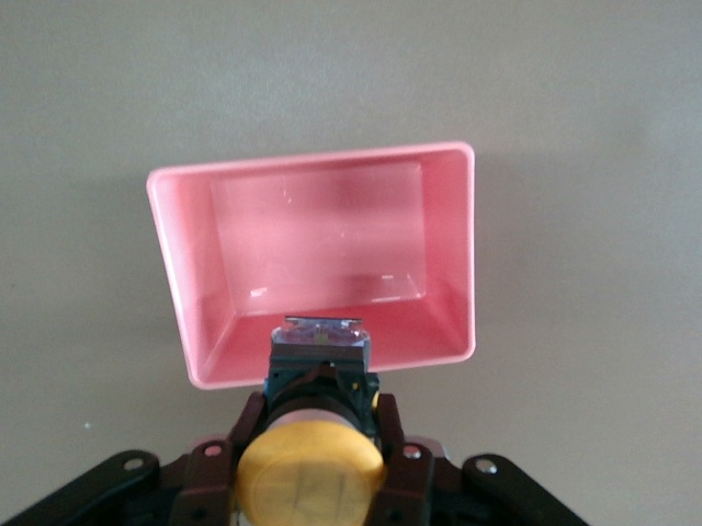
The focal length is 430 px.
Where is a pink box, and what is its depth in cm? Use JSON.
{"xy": [347, 235], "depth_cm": 26.9}
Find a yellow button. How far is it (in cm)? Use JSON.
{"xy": [313, 471], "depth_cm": 10.1}
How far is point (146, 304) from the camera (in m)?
0.271
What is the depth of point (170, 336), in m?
0.279
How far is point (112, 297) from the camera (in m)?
0.268
